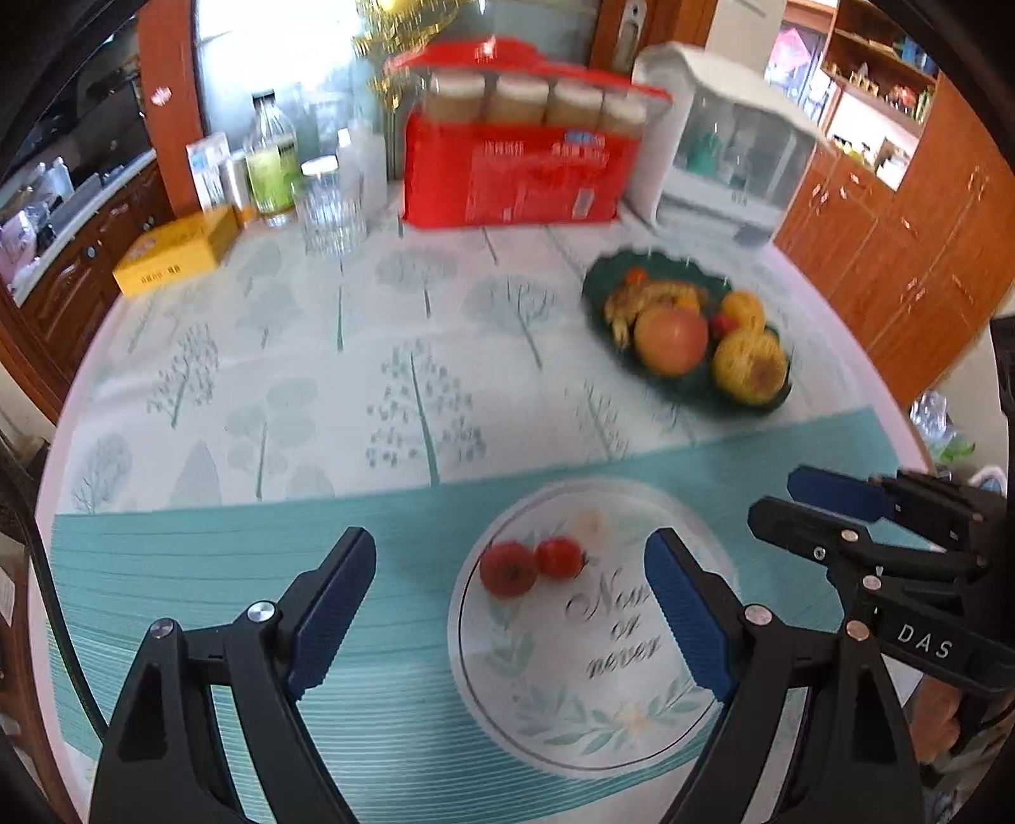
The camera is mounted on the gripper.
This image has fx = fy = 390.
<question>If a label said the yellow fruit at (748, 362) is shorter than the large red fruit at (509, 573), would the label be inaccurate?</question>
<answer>yes</answer>
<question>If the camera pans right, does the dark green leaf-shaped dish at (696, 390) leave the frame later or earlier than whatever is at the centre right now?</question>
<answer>later</answer>
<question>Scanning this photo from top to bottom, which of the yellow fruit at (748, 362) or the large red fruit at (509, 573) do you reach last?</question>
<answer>the large red fruit</answer>
